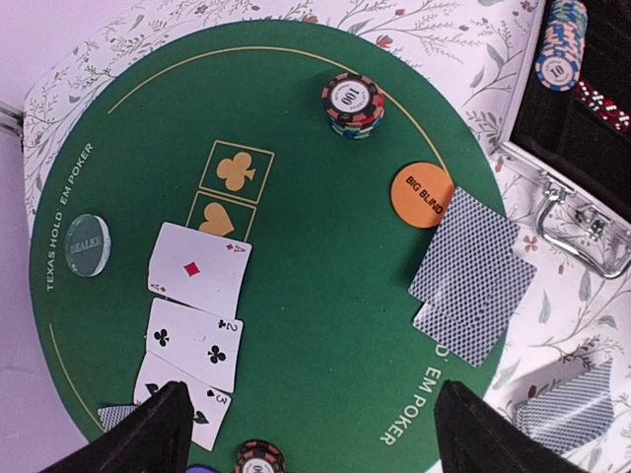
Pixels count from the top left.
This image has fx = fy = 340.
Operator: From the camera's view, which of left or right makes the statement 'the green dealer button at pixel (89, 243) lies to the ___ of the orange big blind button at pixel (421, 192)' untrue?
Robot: right
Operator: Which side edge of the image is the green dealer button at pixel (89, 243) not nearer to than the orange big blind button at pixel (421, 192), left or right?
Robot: right
